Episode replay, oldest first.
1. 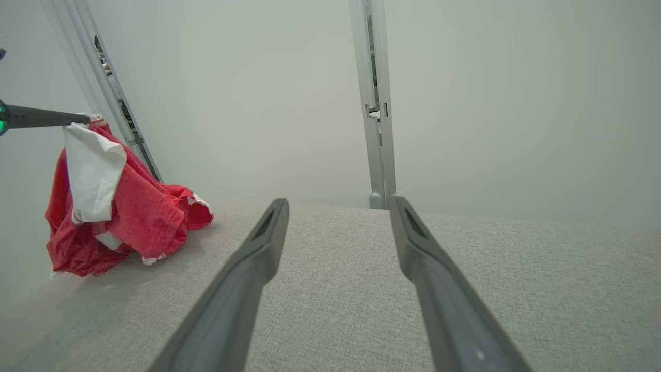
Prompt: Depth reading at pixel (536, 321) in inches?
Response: 8.5 in

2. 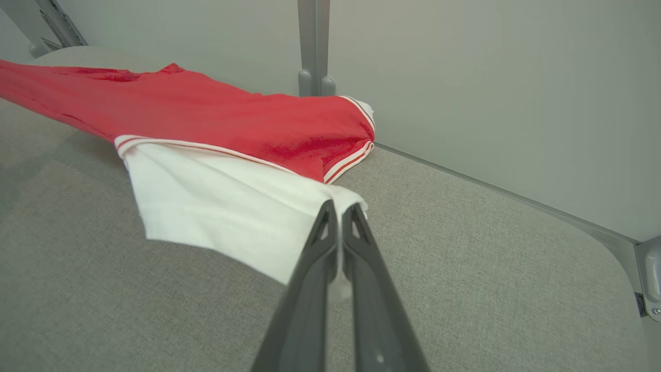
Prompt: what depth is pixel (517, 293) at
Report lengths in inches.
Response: 10.4 in

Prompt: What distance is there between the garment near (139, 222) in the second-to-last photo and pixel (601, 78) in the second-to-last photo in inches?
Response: 33.7 in

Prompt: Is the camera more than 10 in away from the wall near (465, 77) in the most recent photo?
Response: Yes

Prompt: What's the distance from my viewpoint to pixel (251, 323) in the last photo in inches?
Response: 9.0 in

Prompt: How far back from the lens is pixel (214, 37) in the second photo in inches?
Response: 28.0 in

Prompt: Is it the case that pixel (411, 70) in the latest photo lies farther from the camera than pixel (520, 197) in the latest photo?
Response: No

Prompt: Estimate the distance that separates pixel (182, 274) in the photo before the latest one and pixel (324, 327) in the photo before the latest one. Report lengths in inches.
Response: 9.3 in

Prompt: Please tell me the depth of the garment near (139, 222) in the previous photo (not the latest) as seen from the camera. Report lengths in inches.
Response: 13.8 in

